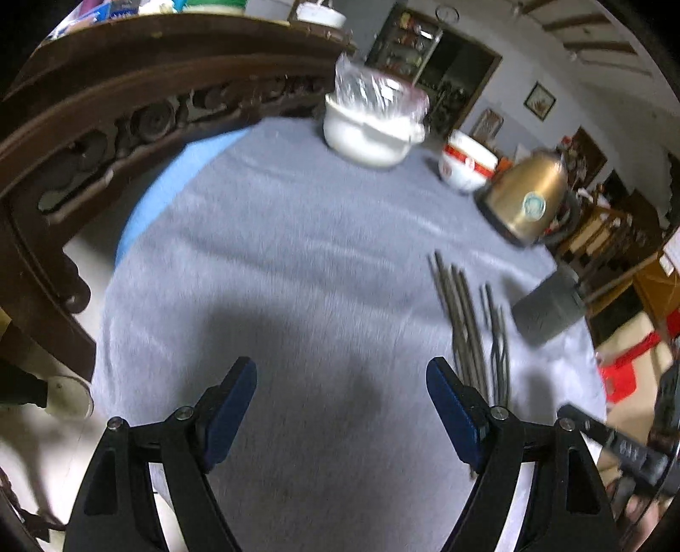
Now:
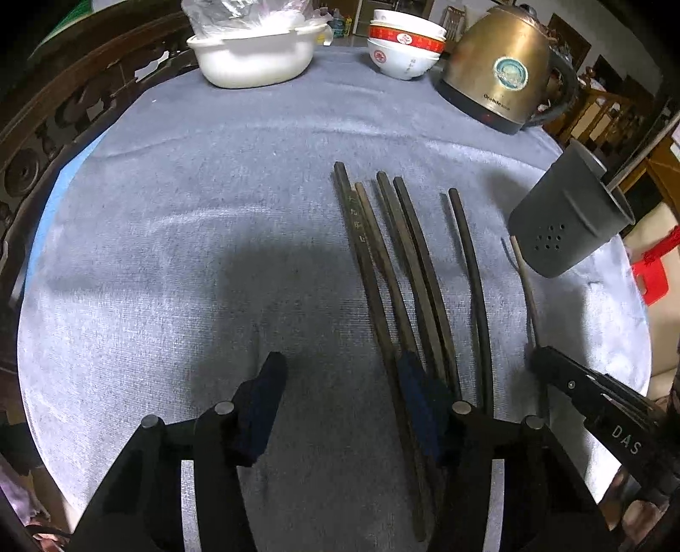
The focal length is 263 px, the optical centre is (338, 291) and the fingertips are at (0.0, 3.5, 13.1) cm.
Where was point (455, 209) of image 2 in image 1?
[488, 295]
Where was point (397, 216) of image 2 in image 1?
[462, 294]
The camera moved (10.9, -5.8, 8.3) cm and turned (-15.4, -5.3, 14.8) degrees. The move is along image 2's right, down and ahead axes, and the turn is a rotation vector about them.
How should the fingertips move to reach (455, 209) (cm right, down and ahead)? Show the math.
In image 1: (488, 295)
Lens distortion: too large to triangulate
Depth by eye ≈ 16.8 cm
Right of the camera ≈ 8.4 cm
Down from the camera ≈ -5.8 cm
From the fingertips = (right, down, depth) - fingertips = (8.4, -5.8, 16.8) - (0.0, 3.5, 13.1) = (8.4, -9.3, 3.7) cm
If I closed now, would that point be between the fingertips? no
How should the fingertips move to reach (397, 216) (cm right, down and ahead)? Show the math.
In image 1: (462, 294)
Lens distortion: too large to triangulate
Depth by eye ≈ 16.2 cm
Right of the camera ≈ 3.8 cm
Down from the camera ≈ -4.8 cm
From the fingertips = (right, down, depth) - fingertips = (3.8, -4.8, 16.2) - (0.0, 3.5, 13.1) = (3.8, -8.3, 3.1) cm
If I closed now, would that point be between the fingertips? no
